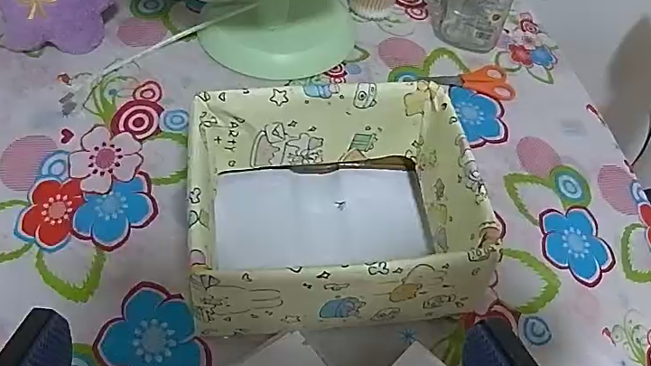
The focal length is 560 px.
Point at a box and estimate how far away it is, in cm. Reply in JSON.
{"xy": [401, 123], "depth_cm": 44.2}
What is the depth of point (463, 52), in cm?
61.0
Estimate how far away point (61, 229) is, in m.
0.443
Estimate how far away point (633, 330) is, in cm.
39.3
